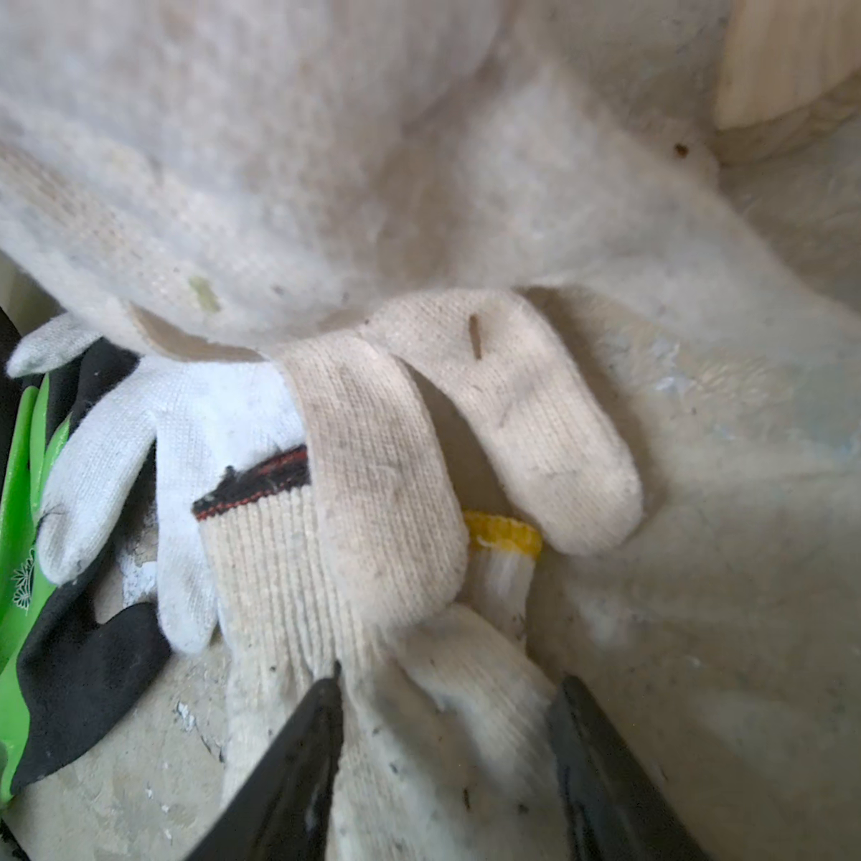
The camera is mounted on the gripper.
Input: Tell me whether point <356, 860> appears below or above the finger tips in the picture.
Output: below
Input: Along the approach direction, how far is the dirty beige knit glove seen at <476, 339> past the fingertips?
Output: ~0.041m
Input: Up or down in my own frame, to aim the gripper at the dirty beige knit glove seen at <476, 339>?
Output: up
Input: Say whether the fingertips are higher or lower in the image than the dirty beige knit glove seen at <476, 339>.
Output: lower
